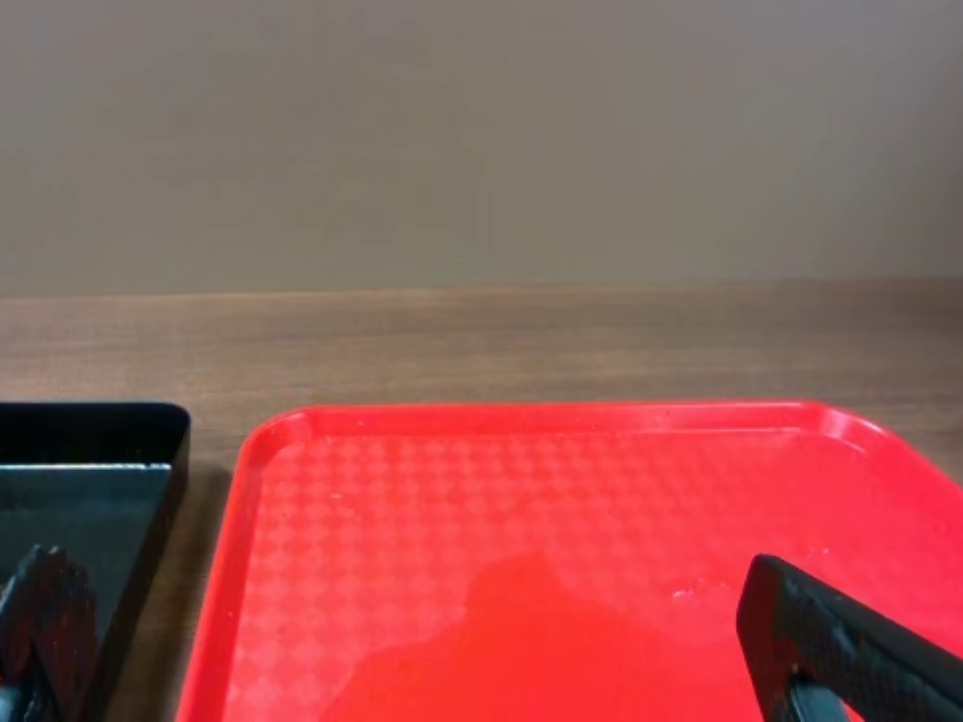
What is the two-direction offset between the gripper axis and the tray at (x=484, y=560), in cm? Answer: right: 3.4, down: 15.7
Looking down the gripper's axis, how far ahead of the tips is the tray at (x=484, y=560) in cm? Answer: 17.6
